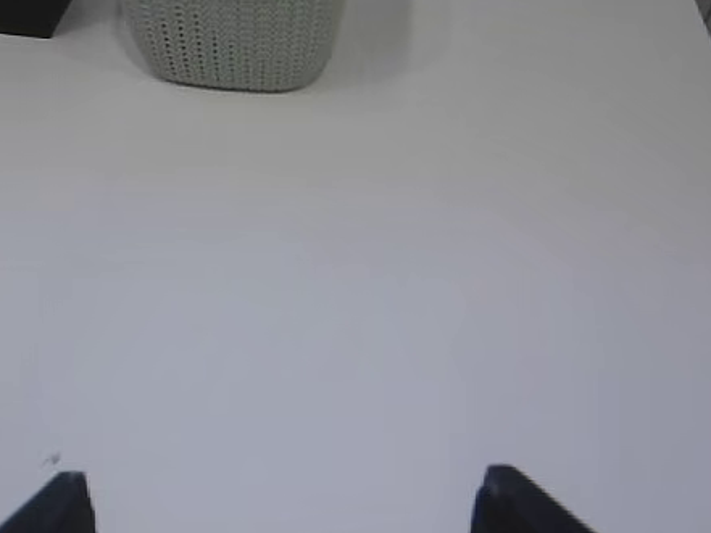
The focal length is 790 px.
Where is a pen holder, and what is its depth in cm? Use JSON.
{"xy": [231, 29], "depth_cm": 49.4}
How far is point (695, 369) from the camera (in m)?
0.407
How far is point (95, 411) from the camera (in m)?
0.382
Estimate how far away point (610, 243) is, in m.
0.460
